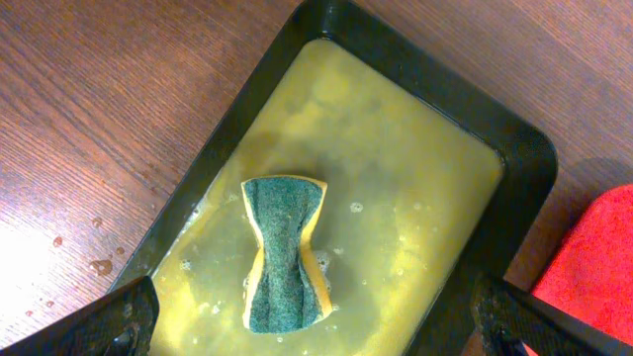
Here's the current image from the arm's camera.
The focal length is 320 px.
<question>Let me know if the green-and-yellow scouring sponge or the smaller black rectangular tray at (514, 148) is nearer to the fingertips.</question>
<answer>The green-and-yellow scouring sponge.</answer>
